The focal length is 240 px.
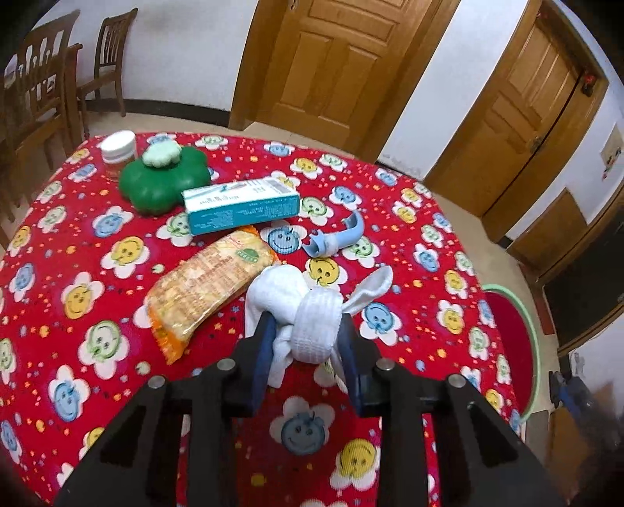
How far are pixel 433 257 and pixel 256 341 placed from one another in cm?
23.2

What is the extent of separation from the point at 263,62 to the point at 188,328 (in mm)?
1605

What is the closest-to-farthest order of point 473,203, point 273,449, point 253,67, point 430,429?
point 273,449 < point 430,429 < point 253,67 < point 473,203

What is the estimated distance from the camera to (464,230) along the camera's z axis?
154.0 centimetres

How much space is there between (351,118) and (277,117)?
511 millimetres

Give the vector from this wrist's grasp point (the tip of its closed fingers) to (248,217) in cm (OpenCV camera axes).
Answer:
(-4.5, -6.5, 4.1)

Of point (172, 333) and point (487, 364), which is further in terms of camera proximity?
point (487, 364)

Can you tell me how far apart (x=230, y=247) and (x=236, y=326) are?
52 mm

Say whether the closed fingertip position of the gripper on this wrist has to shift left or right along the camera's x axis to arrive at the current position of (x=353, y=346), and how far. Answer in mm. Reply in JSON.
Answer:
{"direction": "right", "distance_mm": 18}

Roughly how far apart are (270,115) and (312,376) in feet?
5.620

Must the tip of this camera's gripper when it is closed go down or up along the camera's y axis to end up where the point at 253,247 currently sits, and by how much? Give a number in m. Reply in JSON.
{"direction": "up", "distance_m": 0.042}

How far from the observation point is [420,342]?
177 mm

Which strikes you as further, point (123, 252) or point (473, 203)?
point (473, 203)

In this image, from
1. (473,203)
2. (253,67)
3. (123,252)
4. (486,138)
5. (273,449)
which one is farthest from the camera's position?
(473,203)

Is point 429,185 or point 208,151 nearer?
point 208,151

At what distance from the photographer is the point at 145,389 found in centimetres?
5.6

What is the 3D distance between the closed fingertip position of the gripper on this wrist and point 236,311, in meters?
0.052

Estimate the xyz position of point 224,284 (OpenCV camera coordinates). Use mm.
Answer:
(-52, 16, 140)

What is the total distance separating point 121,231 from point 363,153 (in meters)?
1.495

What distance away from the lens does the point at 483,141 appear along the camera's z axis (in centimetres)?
126.4

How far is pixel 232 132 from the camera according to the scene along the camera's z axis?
1344mm

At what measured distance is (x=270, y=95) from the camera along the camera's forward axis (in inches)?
52.62

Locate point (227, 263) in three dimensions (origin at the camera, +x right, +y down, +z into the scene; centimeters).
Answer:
(-5.3, 0.3, 14.8)

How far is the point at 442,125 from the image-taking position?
1.104 meters

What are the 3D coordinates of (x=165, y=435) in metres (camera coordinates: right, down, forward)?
(-0.042, 0.051, 0.046)

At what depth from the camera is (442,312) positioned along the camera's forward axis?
20.3 cm

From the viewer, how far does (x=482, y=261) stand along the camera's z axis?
139.9 cm
